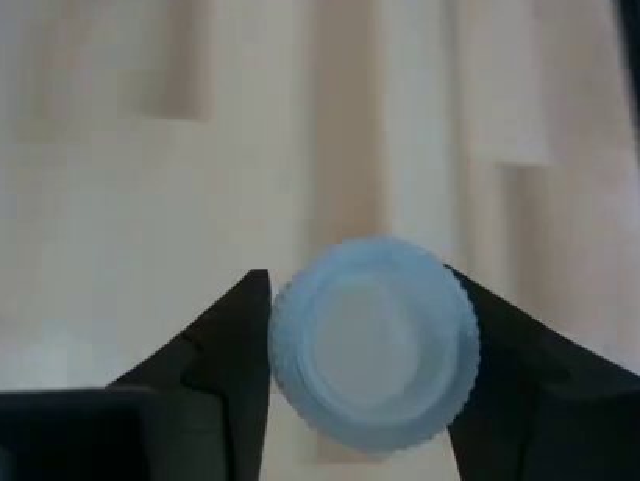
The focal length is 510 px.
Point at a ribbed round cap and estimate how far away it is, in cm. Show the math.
Position in the image: (373, 341)
Endpoints: (313, 261), (440, 430)
Apparent span = √((440 - 313)² + (430 - 261)²) = 211 px
Physical span ≈ 3.0 cm
Depth = focal length × physical span / apparent span = 510 × 3.0 / 211 = 7.3 cm
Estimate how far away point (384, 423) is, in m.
0.070
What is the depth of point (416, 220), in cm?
23.8
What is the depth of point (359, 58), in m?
0.257
